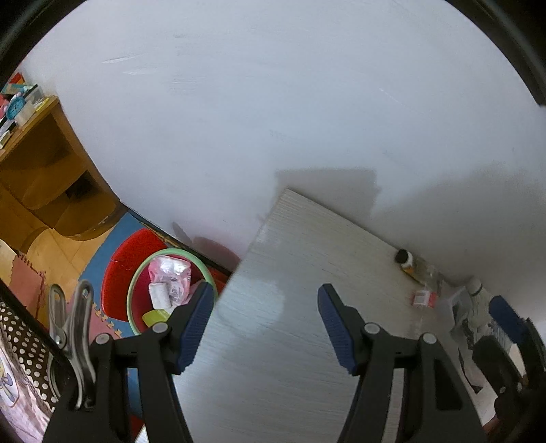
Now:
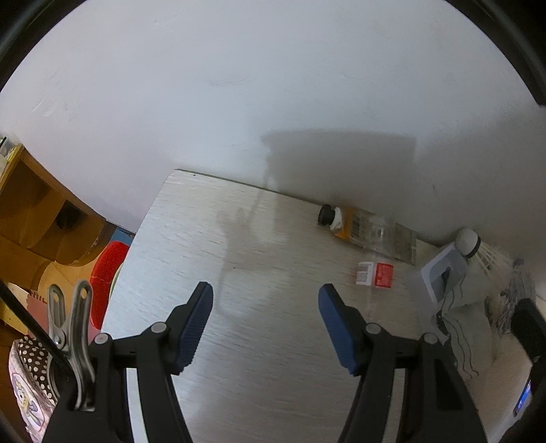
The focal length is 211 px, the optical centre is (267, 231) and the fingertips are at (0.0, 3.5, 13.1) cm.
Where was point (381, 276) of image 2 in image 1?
[431, 300]
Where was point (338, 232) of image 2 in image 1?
[407, 269]
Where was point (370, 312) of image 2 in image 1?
[417, 328]
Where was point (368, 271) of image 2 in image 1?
[425, 296]
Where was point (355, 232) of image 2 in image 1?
[415, 270]
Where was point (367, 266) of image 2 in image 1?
[424, 293]
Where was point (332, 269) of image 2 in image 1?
[396, 292]
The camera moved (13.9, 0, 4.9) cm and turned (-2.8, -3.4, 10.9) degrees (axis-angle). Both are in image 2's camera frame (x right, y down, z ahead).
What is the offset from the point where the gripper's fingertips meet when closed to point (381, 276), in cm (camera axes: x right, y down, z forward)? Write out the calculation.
In image 1: (431, 300)
Lens distortion: too large to triangulate
Depth ≈ 15.4 cm
Right of the camera ≈ 9.4 cm
Down from the camera ≈ 3.7 cm
Offset = (right, down, depth) - fingertips = (9.4, 3.7, 15.4) - (0.0, 3.5, 13.1) = (9.4, 0.2, 2.3) cm
Between the fingers? no
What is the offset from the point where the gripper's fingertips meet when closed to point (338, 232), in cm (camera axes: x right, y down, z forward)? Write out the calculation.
In image 1: (407, 269)
Lens distortion: too large to triangulate
Depth ≈ 17.5 cm
Right of the camera ≈ 6.1 cm
Down from the camera ≈ 0.1 cm
Offset = (right, down, depth) - fingertips = (6.1, 0.1, 17.5) - (0.0, 3.5, 13.1) = (6.1, -3.4, 4.4) cm
Between the fingers? no
